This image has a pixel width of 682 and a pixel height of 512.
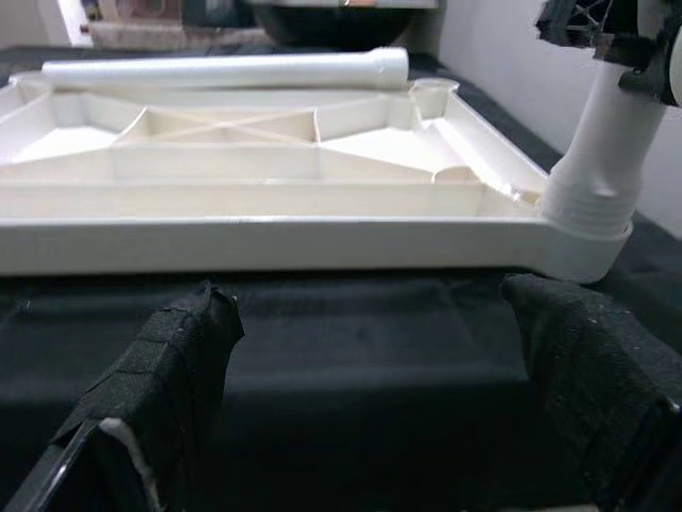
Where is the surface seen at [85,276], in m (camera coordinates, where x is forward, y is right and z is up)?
(0.232, -0.140, -0.010)

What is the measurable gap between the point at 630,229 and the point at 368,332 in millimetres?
161

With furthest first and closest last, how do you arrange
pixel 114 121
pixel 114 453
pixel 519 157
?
pixel 114 121 → pixel 519 157 → pixel 114 453

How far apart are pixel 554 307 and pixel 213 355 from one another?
0.067 m

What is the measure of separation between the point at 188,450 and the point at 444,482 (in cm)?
16.4

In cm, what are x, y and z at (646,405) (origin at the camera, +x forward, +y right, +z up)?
(6.1, 4.2, -2.1)

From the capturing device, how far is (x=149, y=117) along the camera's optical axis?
0.379m

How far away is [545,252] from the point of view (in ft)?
0.797

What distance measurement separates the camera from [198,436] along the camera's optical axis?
7.8 centimetres

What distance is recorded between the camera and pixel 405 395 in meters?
0.185

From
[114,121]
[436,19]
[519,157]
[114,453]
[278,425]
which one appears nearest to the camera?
[114,453]

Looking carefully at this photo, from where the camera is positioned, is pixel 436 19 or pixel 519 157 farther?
pixel 436 19

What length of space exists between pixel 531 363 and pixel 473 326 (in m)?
0.128

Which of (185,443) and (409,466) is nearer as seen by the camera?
(185,443)

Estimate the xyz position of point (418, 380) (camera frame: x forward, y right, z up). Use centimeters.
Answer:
(18.7, 3.1, -5.3)

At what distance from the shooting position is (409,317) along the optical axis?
21.9 centimetres

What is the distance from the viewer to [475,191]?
0.274 meters

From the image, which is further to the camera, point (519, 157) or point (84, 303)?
point (519, 157)

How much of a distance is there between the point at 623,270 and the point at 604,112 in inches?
3.86

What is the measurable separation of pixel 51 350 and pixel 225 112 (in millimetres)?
259

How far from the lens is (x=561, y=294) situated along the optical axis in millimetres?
84

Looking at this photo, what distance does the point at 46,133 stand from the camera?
42.7cm

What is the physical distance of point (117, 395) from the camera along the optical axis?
0.062 metres
